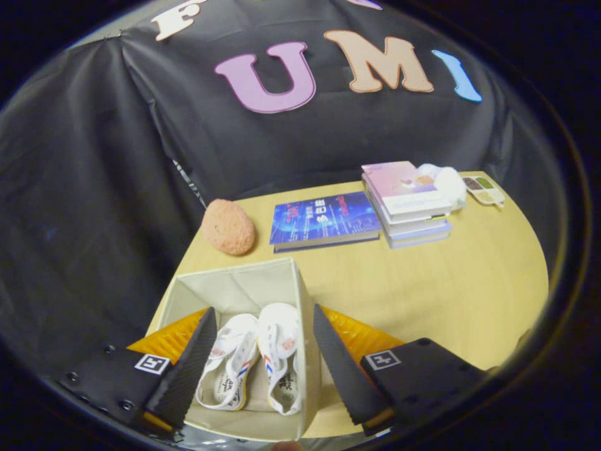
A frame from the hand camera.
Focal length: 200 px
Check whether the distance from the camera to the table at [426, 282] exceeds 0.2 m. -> Yes.
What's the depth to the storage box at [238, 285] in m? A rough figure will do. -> 0.27 m.
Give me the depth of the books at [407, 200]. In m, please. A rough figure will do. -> 0.41 m.
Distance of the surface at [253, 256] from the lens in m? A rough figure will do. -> 0.49 m.
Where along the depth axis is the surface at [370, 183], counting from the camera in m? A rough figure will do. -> 0.53 m.
